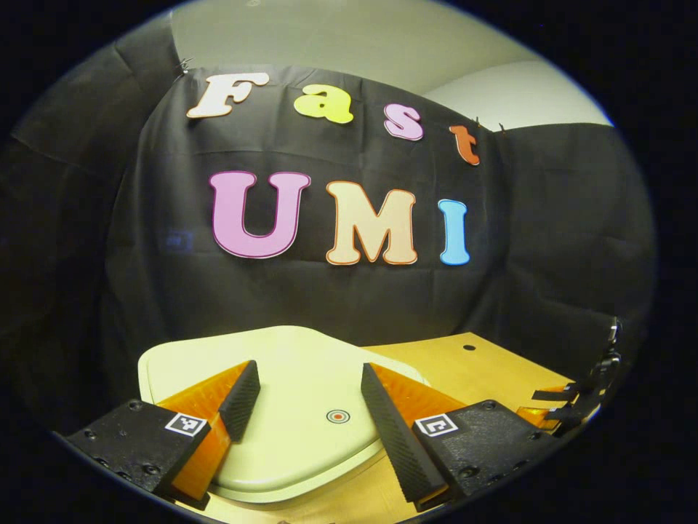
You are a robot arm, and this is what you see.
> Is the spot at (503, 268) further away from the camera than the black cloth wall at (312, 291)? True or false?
true
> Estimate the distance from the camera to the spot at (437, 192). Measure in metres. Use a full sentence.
Seen from the camera, the spot at (437, 192) lies at a depth of 0.822m.
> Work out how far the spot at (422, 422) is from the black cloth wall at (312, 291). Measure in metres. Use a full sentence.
In the real scene, the spot at (422, 422) and the black cloth wall at (312, 291) are separated by 0.629m, point to point.
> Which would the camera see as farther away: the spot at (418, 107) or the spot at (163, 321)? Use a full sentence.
Of the spot at (418, 107) and the spot at (163, 321), the one with the larger depth is the spot at (418, 107).
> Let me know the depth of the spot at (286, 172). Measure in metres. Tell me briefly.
The spot at (286, 172) sits 0.627m from the camera.
